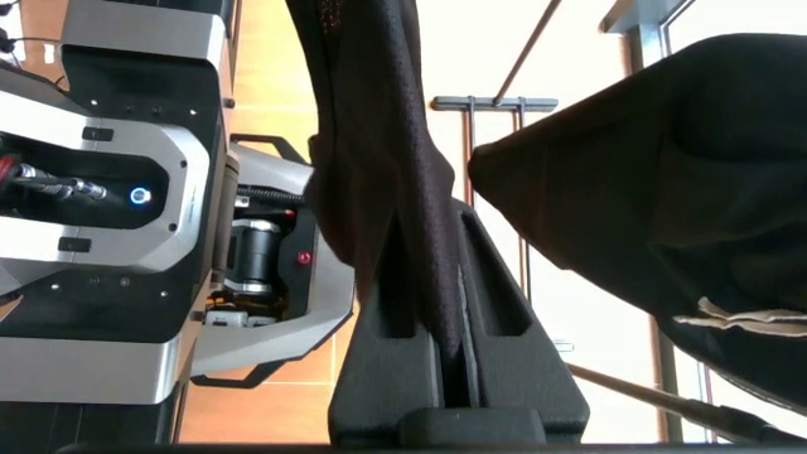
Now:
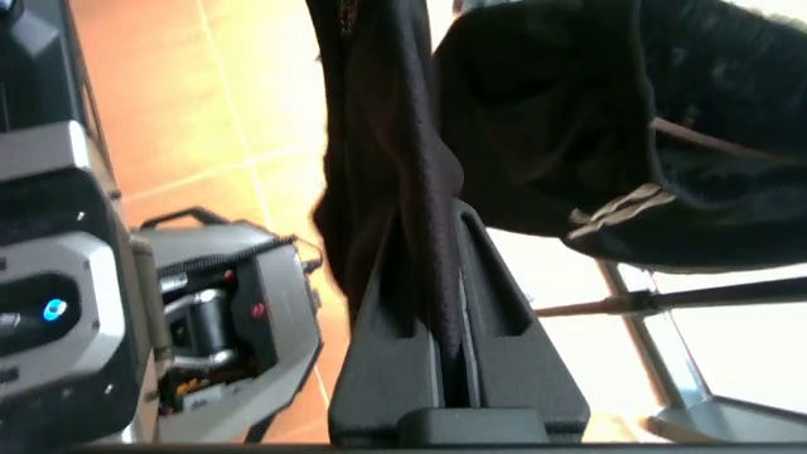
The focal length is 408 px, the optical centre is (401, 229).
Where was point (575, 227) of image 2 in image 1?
[687, 311]
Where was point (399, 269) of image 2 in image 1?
on the gripper
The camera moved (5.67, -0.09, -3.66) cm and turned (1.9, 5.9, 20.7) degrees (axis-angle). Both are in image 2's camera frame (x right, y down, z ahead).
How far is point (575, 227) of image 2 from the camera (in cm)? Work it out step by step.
In image 1: (687, 311)
Lens distortion: small
Corrected for the turn = (687, 311) rotated by (-1.9, -5.9, -20.7) degrees = (642, 226)
Shift in x = 642 − 575 = 67 px
Pixels from centre = 642 − 401 = 241 px
Depth = (focal length × move right − pixels from centre × move ahead) ÷ shift = (408 × 5.67 − 241 × (-3.66)) ÷ 67 = (2313.36 − (-882.06)) ÷ 67 = 3195.42 ÷ 67 = 47.7 cm
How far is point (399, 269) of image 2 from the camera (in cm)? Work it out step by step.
In image 1: it moves with the camera, so can't triangulate
Depth by eye ≈ 10.3 cm
